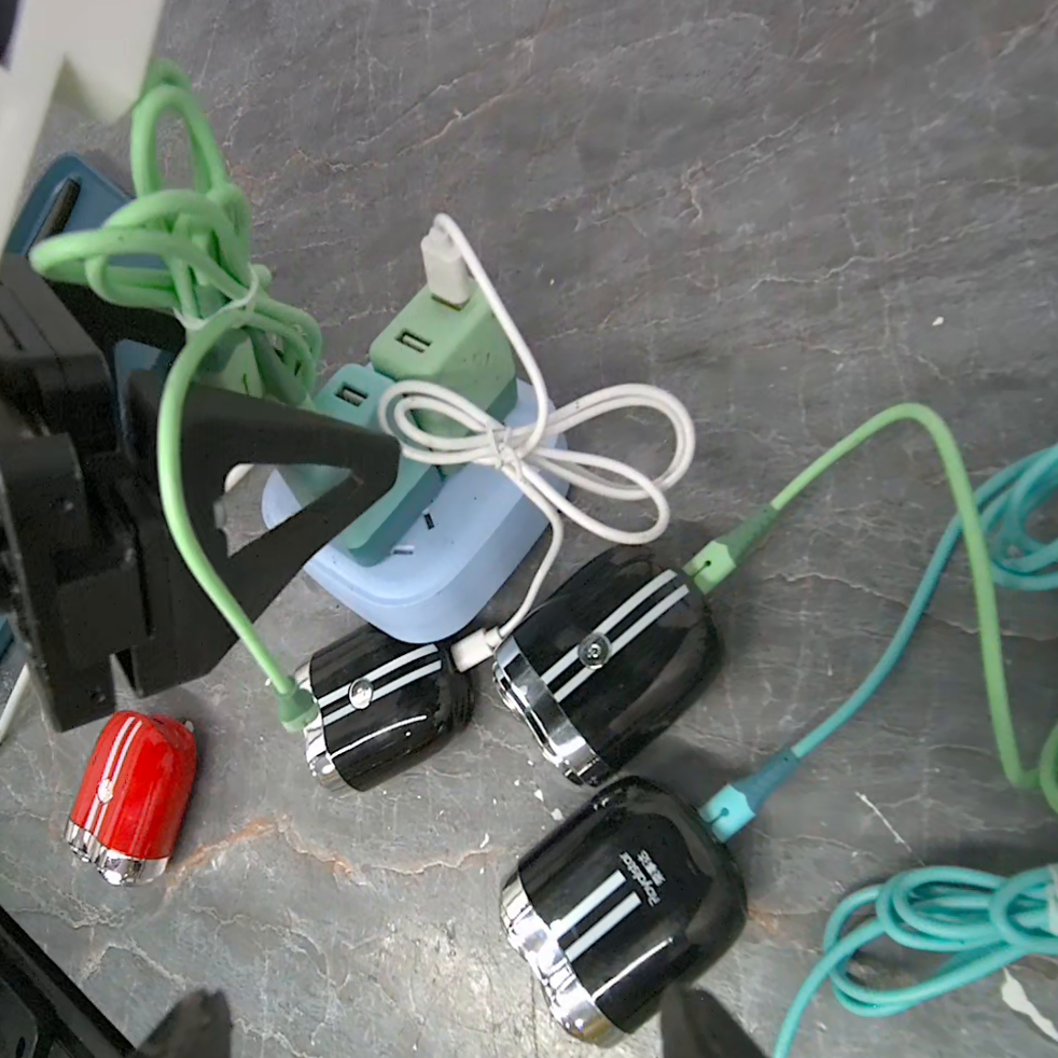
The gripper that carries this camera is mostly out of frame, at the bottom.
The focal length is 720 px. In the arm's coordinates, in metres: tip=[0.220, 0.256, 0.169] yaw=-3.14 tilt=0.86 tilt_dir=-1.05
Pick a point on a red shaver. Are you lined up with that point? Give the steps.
Red shaver: pixel (134, 790)
Going straight down, the gripper lands at: (678, 915)
Offset right in the image ≈ -0.236 m
Offset up in the image ≈ 0.033 m
Image right, in the arm's axes = (cos(yaw), sin(yaw)) = (cos(-3.14), sin(-3.14)) = (-1.000, -0.002)
Image up, in the arm's axes = (-sin(yaw), cos(yaw)) = (0.002, -1.000)
Move = offset right * image right + offset up * image up = -0.236 * (-1.000, -0.002) + 0.033 * (0.002, -1.000) = (0.236, -0.033) m
Goal = tip + move = (0.220, 0.256) + (0.236, -0.033) = (0.456, 0.223) m
Length of the move = sqrt(0.236^2 + (-0.033)^2) = 0.238 m
Lined up (within 0.02 m)? 0.238 >= 0.02, so no
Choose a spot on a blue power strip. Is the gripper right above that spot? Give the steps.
Blue power strip: pixel (463, 547)
Going straight down, the gripper lands at: (678, 915)
Offset right in the image ≈ -0.059 m
Offset up in the image ≈ 0.106 m
Image right, in the arm's axes = (cos(yaw), sin(yaw)) = (cos(-3.14), sin(-3.14)) = (-1.000, -0.002)
Image up, in the arm's axes = (-sin(yaw), cos(yaw)) = (0.002, -1.000)
Move = offset right * image right + offset up * image up = -0.059 * (-1.000, -0.002) + 0.106 * (0.002, -1.000) = (0.059, -0.106) m
Goal = tip + move = (0.220, 0.256) + (0.059, -0.106) = (0.279, 0.150) m
Length of the move = sqrt(0.059^2 + (-0.106)^2) = 0.121 m
Lined up (within 0.02 m)? 0.121 >= 0.02, so no
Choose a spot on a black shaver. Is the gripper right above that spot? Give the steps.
Black shaver: pixel (608, 659)
Going straight down, the gripper lands at: (678, 915)
Offset right in the image ≈ -0.016 m
Offset up in the image ≈ 0.070 m
Image right, in the arm's axes = (cos(yaw), sin(yaw)) = (cos(-3.14), sin(-3.14)) = (-1.000, -0.002)
Image up, in the arm's axes = (-sin(yaw), cos(yaw)) = (0.002, -1.000)
Move = offset right * image right + offset up * image up = -0.016 * (-1.000, -0.002) + 0.070 * (0.002, -1.000) = (0.016, -0.070) m
Goal = tip + move = (0.220, 0.256) + (0.016, -0.070) = (0.236, 0.186) m
Length of the move = sqrt(0.016^2 + (-0.070)^2) = 0.072 m
Lined up (within 0.02 m)? 0.072 >= 0.02, so no
